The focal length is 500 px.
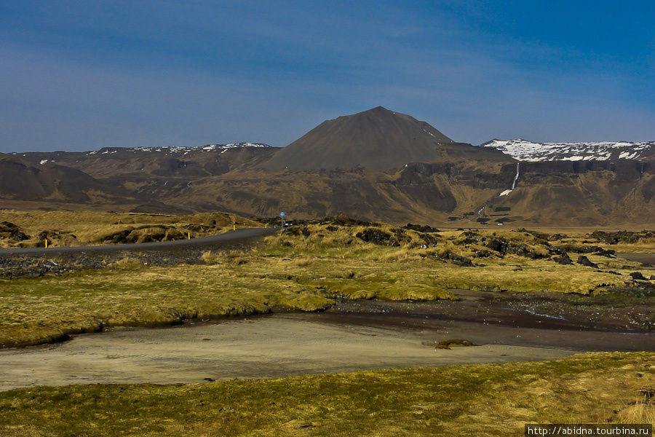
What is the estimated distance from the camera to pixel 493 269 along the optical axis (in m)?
45.8

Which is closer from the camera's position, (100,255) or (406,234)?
(100,255)

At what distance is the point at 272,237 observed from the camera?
189 ft

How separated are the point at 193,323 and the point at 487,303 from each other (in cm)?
1819

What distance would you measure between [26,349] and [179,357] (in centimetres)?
554

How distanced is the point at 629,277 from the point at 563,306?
1536cm

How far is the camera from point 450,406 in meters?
10.5

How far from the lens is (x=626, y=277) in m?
41.6

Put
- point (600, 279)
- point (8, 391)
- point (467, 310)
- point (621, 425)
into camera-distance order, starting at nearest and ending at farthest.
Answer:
point (621, 425)
point (8, 391)
point (467, 310)
point (600, 279)

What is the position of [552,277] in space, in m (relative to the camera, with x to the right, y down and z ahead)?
(17.79, 4.70, 39.94)

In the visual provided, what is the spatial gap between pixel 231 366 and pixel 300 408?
4.68m

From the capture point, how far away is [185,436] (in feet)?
28.6

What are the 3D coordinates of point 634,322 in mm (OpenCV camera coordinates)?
(15823, 5350, 26000)

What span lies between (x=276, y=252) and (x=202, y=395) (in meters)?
41.9

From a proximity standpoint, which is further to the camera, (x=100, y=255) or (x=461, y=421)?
(x=100, y=255)

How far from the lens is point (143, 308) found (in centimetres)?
2373

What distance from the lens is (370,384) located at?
12.3m

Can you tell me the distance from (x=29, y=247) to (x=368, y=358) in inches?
1803

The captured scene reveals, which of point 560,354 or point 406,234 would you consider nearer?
point 560,354

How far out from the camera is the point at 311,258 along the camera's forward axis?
4978 cm

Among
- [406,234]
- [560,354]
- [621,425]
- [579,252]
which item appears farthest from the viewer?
[579,252]

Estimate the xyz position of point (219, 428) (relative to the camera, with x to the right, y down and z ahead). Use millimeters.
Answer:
(-1965, 3817, 9164)

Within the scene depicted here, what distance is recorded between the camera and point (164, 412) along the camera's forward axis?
9812 mm
